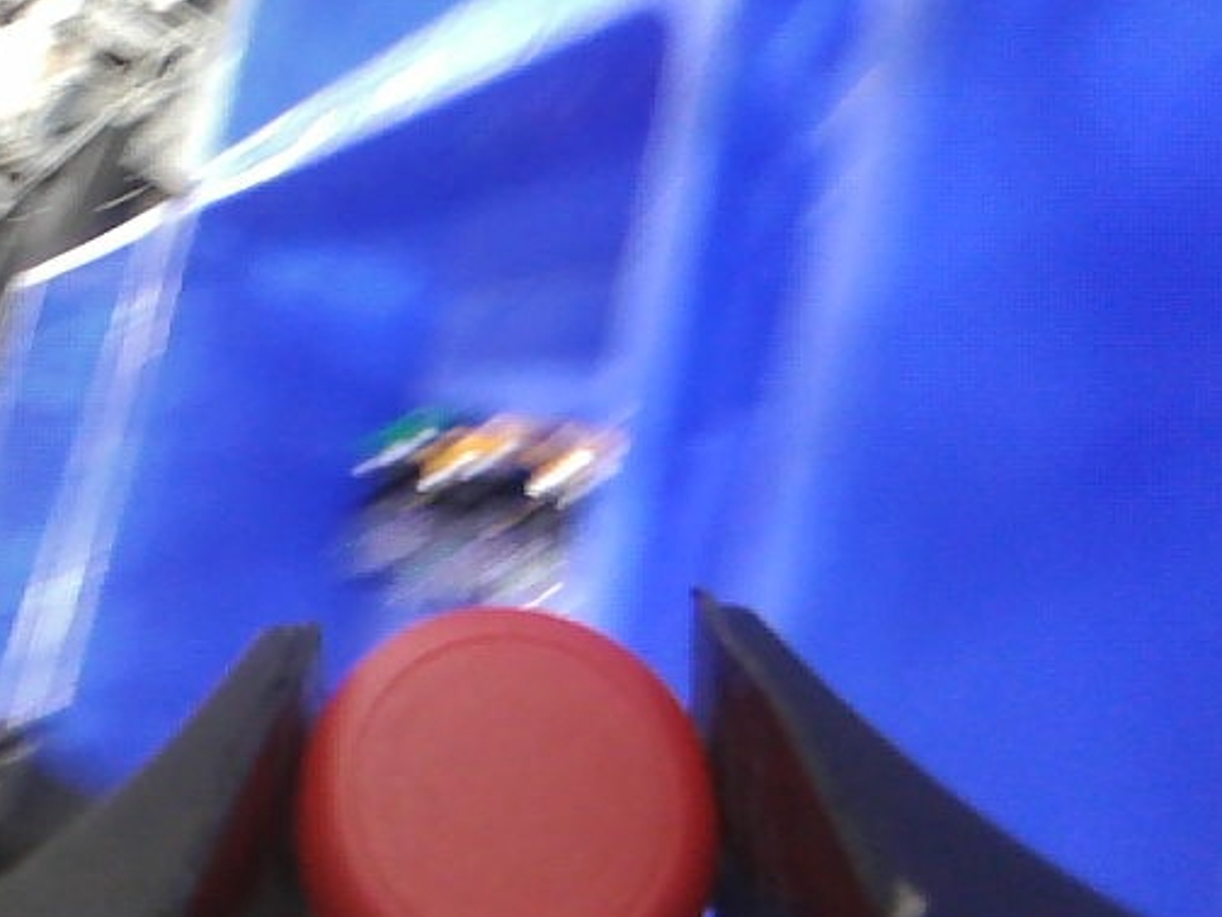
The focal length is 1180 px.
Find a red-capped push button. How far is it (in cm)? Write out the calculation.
Pixel: (510, 821)
Opposite edges: (301, 799), (711, 799)
Apparent size = 711 − 301 = 410 px
Actual size ≈ 3.3 cm
Distance from the camera = focal length × actual size / apparent size = 1180 × 3.3 / 410 = 9.5 cm
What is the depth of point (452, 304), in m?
0.670
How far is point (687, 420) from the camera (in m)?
0.242
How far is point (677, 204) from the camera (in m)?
0.243
